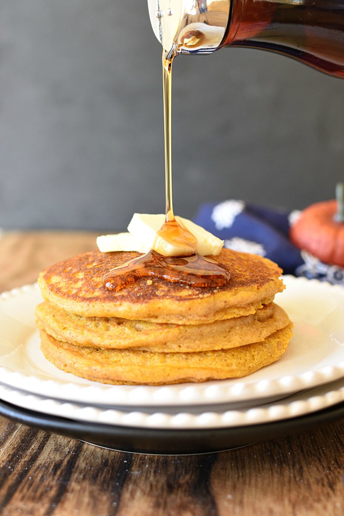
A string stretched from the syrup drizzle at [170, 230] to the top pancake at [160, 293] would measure 5 centimetres.
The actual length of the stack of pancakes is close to 12 centimetres.
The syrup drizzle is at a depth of 40 centimetres.
